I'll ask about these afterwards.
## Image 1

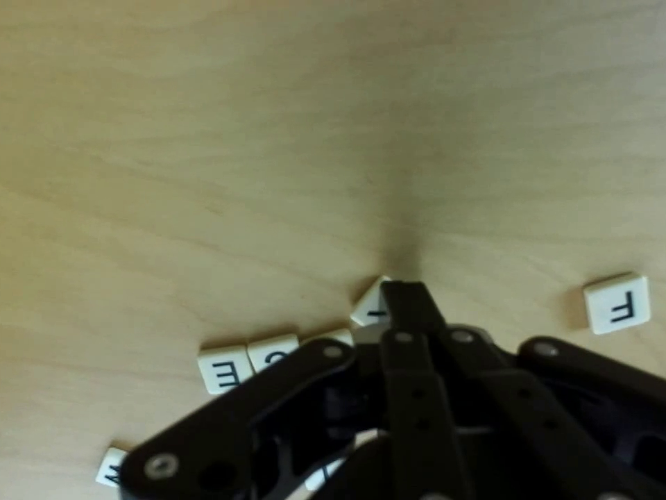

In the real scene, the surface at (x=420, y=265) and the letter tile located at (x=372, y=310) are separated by 0.9 inches, point to point.
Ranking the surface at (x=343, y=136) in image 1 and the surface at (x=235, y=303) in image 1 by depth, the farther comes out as the surface at (x=235, y=303) in image 1.
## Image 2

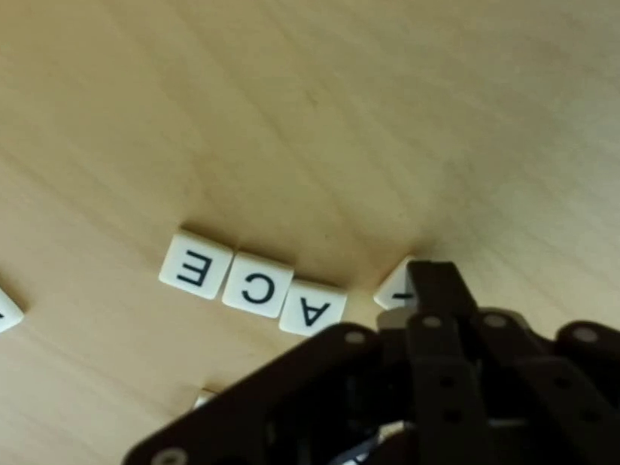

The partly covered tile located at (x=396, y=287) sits 6.9 inches from the camera.
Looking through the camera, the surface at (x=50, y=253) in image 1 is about 6.5 inches away.
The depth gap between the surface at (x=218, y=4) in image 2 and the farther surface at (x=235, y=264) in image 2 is 1.2 inches.
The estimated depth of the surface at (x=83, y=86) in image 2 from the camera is 5.9 inches.
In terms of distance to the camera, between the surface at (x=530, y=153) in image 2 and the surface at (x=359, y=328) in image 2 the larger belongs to the surface at (x=530, y=153) in image 2.
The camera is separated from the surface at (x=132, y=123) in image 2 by 6.1 inches.
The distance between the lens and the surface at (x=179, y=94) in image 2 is 5.9 inches.
